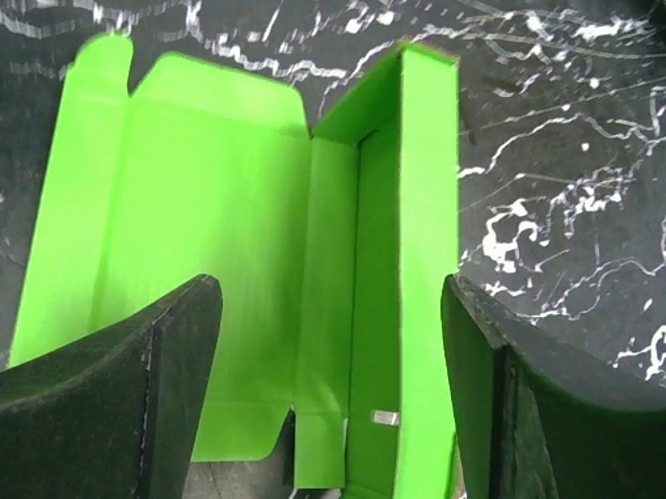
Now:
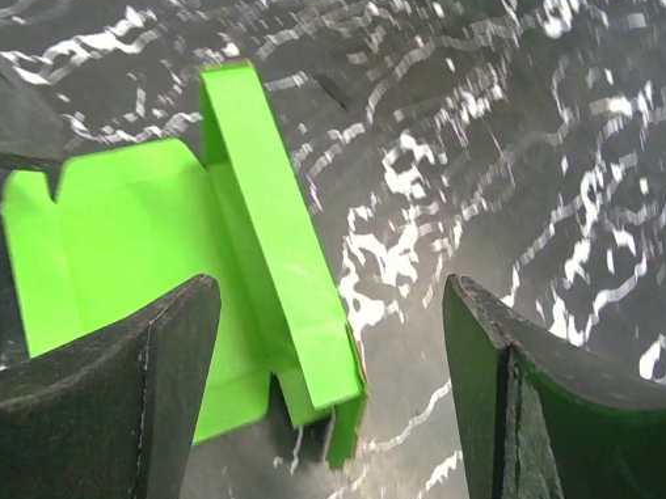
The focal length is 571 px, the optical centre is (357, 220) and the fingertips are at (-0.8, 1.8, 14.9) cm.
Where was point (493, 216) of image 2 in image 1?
[567, 325]
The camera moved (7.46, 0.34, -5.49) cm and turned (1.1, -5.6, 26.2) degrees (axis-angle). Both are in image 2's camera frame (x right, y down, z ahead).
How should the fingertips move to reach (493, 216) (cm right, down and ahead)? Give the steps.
Match in image 1: (567, 325)
Lens distortion: small
Corrected for the turn = (567, 325) rotated by (-1.1, 5.6, -26.2) degrees = (661, 219)
Shift in x = 661 - 493 = 168 px
Pixels from centre = 661 - 357 = 304 px
Depth = (focal length · move right - pixels from centre · move ahead) / shift = (571 · 7.46 - 304 · (-5.49)) / 168 = (4259.66 - (-1668.96)) / 168 = 5928.62 / 168 = 35.3 cm
Right of the camera = (x - centre x) · depth / focal length = (493 - 357) · 35.3 / 571 = 8.4 cm
Down from the camera = (y - centre y) · depth / focal length = (216 - 220) · 35.3 / 571 = -0.2 cm
From the fingertips = (right, down, depth) - fingertips = (8.4, -0.2, 35.3) - (-0.8, 1.8, 14.9) = (9.2, -2.0, 20.4) cm
Between the fingers? no
